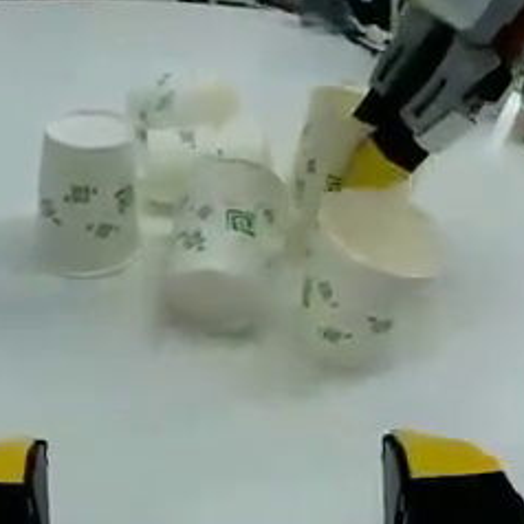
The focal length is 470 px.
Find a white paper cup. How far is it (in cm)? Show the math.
Pixel: (91, 232)
Endpoints: (40, 194), (135, 194)
Span in pixels = 135 - 40 = 95 px
True span ≈ 5.6 cm
Depth = focal length × true span / span in pixels = 470 × 5.6 / 95 = 27.7 cm
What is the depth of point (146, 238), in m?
0.320
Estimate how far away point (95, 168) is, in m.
0.245
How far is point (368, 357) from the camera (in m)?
0.253
